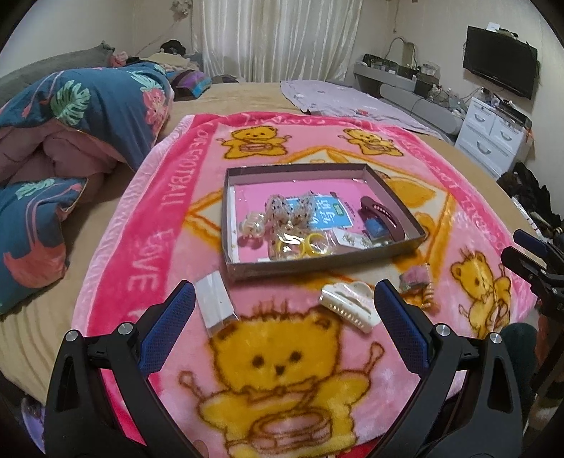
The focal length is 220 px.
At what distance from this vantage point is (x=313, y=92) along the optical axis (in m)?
1.19

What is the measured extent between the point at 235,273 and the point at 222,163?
1.037 feet

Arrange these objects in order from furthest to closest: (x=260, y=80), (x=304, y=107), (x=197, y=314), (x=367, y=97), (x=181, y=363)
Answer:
1. (x=260, y=80)
2. (x=367, y=97)
3. (x=304, y=107)
4. (x=197, y=314)
5. (x=181, y=363)

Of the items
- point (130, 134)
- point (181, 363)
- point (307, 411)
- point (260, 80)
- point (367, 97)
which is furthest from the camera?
point (260, 80)

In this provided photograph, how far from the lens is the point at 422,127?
2.906 ft

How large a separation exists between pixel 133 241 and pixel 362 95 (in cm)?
167.2

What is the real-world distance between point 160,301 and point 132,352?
0.22 meters

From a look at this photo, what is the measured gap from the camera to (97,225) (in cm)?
34.2

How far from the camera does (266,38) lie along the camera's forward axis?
1.87m

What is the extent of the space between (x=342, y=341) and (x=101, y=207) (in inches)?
21.28

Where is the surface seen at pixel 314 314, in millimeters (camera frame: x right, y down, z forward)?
(38, 101, 245)

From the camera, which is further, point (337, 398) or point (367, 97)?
point (367, 97)

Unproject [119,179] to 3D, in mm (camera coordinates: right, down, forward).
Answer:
(-429, -128, 456)

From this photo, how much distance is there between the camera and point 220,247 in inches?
12.41

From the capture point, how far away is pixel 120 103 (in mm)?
319

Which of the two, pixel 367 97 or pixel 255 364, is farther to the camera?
pixel 367 97

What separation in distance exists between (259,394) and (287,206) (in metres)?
0.25

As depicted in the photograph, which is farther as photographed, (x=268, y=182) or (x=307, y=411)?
(x=268, y=182)

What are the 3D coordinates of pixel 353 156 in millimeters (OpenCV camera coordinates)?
(195, -196, 555)

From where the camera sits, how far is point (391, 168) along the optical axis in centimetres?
53.2

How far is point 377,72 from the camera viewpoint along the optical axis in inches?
77.59

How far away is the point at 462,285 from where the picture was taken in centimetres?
26.9

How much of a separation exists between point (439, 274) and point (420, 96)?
226.6 centimetres
